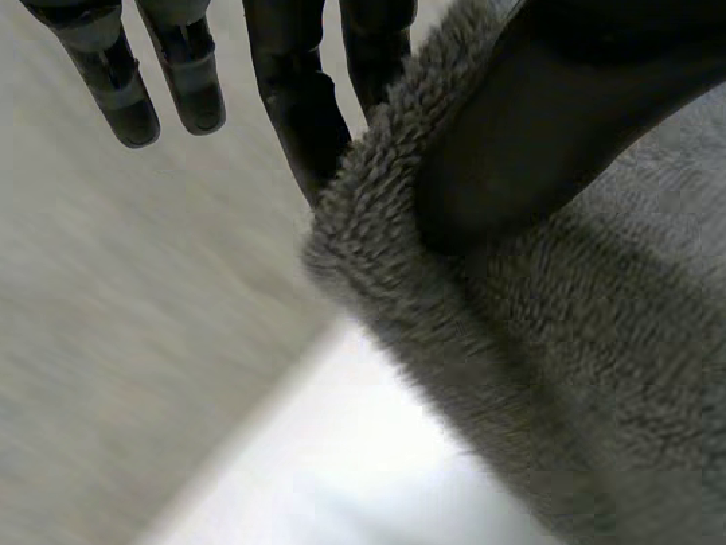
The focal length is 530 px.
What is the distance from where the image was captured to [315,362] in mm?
652

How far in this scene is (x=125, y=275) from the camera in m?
0.552

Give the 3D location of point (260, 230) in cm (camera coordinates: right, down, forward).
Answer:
(-12.2, -5.0, 63.0)

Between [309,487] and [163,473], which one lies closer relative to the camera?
[309,487]

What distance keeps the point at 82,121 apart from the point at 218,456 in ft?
1.268

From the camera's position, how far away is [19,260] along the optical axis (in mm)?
505

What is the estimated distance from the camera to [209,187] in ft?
1.979

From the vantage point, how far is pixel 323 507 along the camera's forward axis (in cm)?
43.0

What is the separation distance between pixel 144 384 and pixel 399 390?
272mm

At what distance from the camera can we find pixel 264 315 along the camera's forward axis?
0.625 m

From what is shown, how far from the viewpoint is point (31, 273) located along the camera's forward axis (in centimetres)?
50.9

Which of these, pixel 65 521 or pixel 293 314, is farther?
pixel 293 314

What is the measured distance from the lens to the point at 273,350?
0.628m

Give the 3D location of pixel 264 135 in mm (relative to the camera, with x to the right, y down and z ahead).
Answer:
(-120, -166, 640)

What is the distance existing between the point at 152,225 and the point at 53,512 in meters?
0.301

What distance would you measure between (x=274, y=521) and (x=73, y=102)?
45.8 centimetres

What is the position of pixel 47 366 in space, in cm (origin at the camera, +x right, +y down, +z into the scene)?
(-30.9, 9.2, 51.0)

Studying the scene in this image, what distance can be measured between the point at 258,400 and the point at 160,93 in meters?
0.363

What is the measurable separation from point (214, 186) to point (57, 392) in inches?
10.64

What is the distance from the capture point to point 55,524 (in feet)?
1.650

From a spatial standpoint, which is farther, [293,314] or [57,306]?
[293,314]
